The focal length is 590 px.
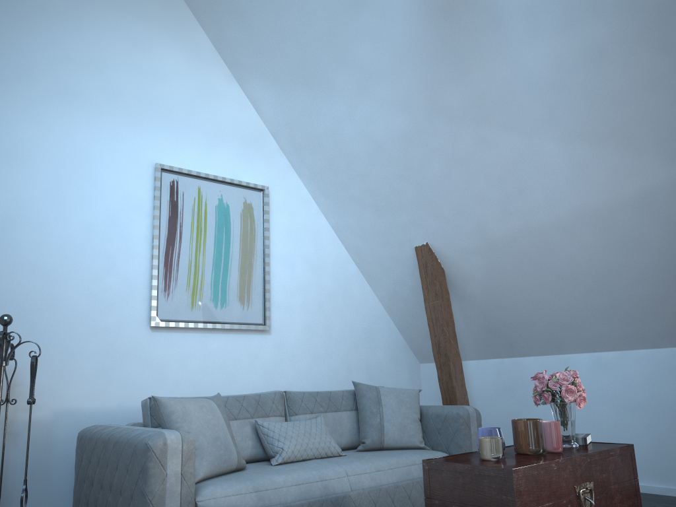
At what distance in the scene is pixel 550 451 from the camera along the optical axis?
242cm

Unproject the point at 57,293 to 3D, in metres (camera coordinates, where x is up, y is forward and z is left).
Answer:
(-0.25, 3.70, 1.77)

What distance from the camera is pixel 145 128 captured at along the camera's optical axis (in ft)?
14.1

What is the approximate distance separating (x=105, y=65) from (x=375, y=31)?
1946mm

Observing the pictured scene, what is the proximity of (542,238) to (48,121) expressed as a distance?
341 centimetres

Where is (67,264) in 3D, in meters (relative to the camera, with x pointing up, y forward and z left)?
(-0.07, 3.77, 1.74)

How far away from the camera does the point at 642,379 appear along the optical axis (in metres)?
4.06

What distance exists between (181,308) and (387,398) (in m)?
1.59

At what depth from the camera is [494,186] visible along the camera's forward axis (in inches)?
158

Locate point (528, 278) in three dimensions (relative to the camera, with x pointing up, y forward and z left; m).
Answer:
(-0.18, 4.30, -1.40)

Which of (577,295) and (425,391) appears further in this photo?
(425,391)

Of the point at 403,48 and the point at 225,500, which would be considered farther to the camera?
the point at 403,48

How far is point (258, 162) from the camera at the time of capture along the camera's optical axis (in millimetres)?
4888

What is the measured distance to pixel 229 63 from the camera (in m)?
4.83

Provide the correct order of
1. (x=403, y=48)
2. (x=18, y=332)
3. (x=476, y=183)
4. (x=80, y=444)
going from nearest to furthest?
(x=80, y=444)
(x=18, y=332)
(x=403, y=48)
(x=476, y=183)

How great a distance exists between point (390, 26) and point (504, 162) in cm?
115

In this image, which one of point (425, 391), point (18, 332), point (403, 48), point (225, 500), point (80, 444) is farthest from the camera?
point (425, 391)

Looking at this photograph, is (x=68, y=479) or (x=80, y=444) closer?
(x=80, y=444)

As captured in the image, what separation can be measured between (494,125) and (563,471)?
2257 mm

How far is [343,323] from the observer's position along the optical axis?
514cm

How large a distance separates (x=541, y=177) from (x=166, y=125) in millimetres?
2726

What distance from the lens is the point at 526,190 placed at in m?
3.89

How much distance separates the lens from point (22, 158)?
3.72m
